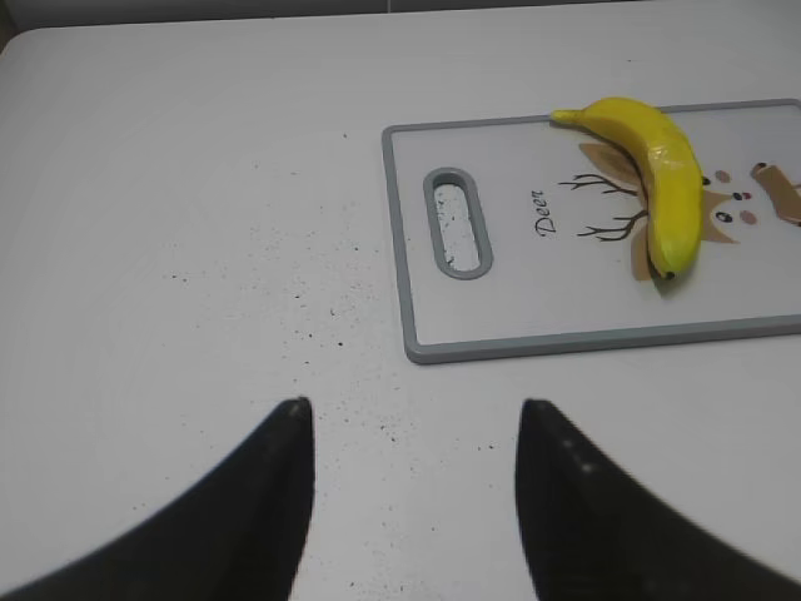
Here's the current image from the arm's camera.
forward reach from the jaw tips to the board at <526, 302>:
27 cm
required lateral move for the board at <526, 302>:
right
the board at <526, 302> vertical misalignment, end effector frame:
8 cm down
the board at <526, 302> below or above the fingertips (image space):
above
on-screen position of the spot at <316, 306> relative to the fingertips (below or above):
above
